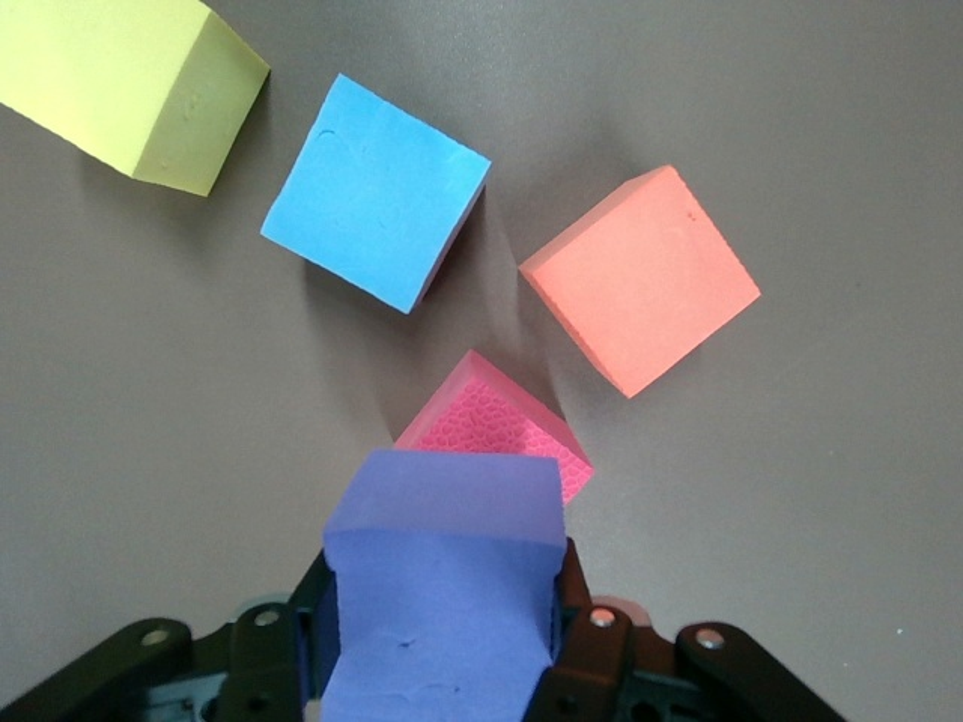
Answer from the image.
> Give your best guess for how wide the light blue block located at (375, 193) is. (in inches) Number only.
2.3
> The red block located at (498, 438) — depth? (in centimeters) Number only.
21.6
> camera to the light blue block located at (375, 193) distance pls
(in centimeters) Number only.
20.1
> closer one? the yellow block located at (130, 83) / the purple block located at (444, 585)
purple block
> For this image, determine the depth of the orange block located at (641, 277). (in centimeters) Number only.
20.9
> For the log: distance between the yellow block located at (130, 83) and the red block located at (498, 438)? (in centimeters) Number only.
17.3
